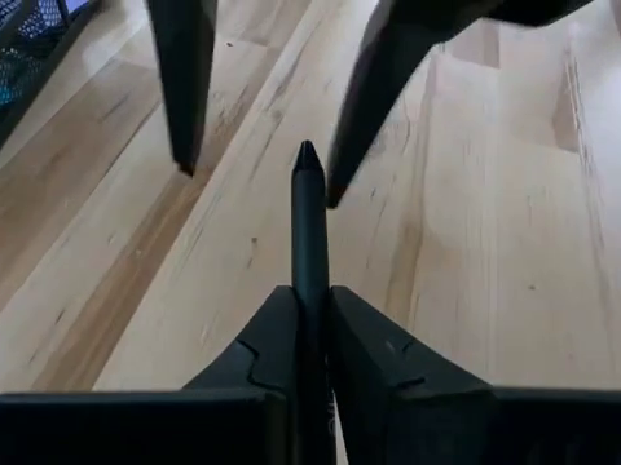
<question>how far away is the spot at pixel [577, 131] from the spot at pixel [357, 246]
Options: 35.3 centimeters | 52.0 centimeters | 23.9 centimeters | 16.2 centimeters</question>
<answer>16.2 centimeters</answer>
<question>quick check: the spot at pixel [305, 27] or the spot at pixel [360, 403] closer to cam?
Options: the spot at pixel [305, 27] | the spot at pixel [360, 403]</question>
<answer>the spot at pixel [360, 403]</answer>
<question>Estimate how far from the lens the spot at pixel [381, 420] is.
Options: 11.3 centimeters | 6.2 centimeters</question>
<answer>6.2 centimeters</answer>
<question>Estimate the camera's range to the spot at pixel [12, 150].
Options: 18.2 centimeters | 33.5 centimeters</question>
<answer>18.2 centimeters</answer>
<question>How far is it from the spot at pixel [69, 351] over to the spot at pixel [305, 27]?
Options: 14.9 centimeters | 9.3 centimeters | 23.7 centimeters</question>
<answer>23.7 centimeters</answer>
